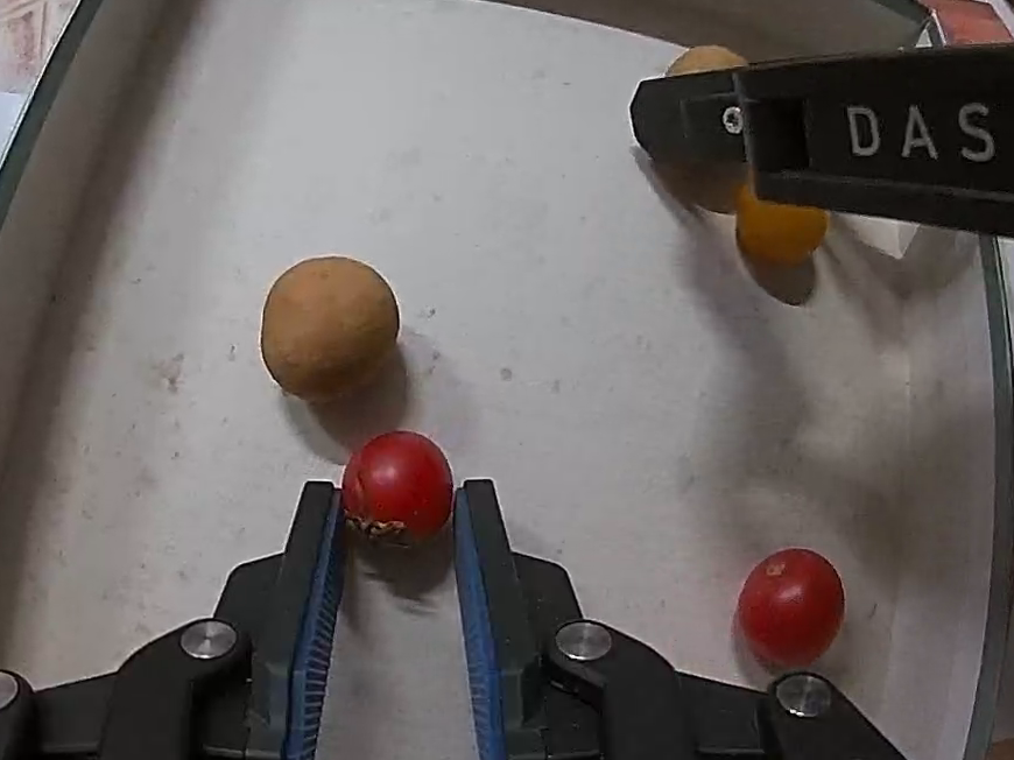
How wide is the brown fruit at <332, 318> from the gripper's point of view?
Close to 23 mm.
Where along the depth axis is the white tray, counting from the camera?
Close to 162 mm.
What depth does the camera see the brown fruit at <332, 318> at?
Approximately 118 mm.
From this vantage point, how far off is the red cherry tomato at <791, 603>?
111 mm from the camera.
